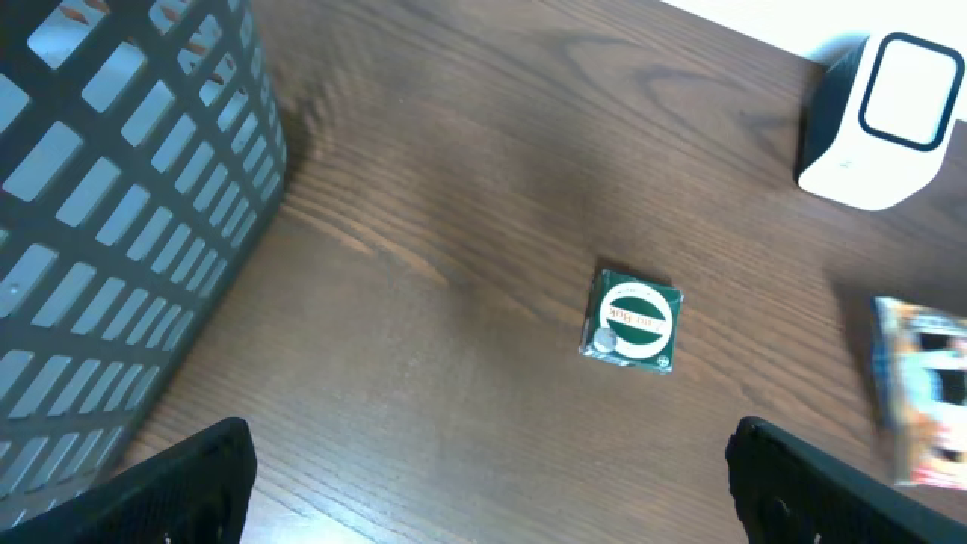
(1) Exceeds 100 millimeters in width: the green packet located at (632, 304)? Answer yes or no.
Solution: no
